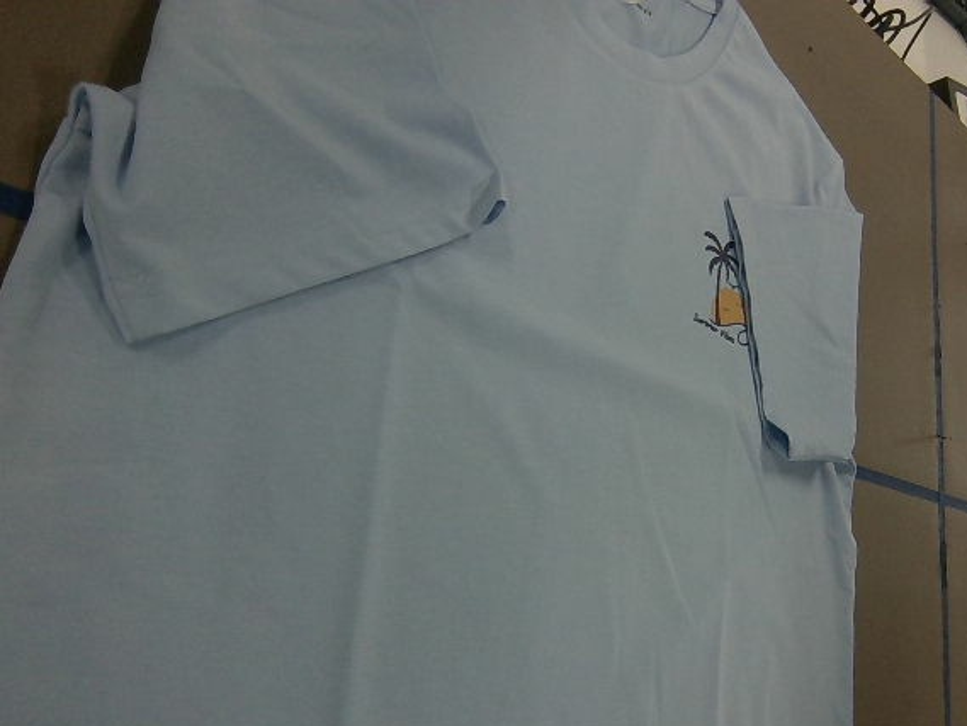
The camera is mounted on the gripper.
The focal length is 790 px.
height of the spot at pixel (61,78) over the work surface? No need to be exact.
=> 0 inches
